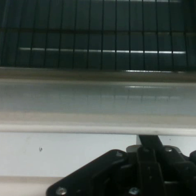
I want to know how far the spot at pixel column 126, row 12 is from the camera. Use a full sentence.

Relative to the camera, the spot at pixel column 126, row 12 sits at a depth of 448 mm.

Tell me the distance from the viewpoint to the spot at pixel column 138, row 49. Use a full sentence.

The spot at pixel column 138, row 49 sits 425 mm from the camera.

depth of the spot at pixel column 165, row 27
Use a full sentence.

The distance from the camera to the spot at pixel column 165, row 27 is 435 mm.

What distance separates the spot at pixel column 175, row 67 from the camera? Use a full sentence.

Relative to the camera, the spot at pixel column 175, row 67 sits at a depth of 410 mm.

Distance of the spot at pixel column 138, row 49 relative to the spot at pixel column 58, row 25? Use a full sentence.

Between the spot at pixel column 58, row 25 and the spot at pixel column 138, row 49, the distance is 148 mm.

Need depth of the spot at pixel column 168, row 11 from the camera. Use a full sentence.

Relative to the camera, the spot at pixel column 168, row 11 sits at a depth of 444 mm.

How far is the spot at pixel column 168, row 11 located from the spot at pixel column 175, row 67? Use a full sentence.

Measured in 3D, the distance from the spot at pixel column 168, row 11 to the spot at pixel column 175, row 67 is 111 mm.

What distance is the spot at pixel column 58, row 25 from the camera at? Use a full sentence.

In this image, the depth of the spot at pixel column 58, row 25 is roughly 443 mm.

